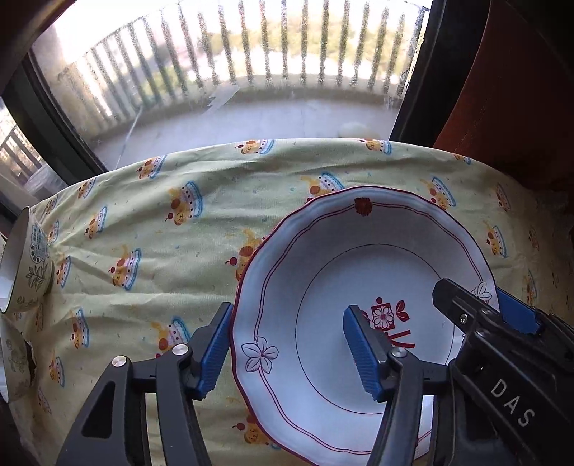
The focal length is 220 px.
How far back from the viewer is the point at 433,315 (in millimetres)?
123

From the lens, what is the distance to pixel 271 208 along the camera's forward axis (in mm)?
163

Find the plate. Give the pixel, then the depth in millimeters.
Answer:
(323, 228), 128 millimeters

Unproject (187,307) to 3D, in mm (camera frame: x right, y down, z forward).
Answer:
(-70, 40, 137)

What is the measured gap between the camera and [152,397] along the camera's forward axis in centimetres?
11.1

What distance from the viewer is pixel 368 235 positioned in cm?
13.5

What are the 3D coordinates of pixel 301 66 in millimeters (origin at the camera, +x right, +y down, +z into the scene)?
(97, -1406, 1248)

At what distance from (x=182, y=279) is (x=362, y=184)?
0.16 meters

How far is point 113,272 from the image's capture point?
0.481 feet

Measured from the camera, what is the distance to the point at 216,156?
184 mm

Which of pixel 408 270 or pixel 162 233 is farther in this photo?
pixel 162 233

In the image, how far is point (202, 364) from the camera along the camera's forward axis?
0.07 m

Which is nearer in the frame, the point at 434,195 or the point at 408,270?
the point at 408,270

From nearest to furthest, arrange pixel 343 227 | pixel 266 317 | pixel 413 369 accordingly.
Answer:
pixel 413 369 < pixel 266 317 < pixel 343 227

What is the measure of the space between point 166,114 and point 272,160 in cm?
190.7

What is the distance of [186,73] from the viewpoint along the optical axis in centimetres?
120.3

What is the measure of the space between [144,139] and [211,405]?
1859mm

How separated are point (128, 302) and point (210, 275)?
7.7cm
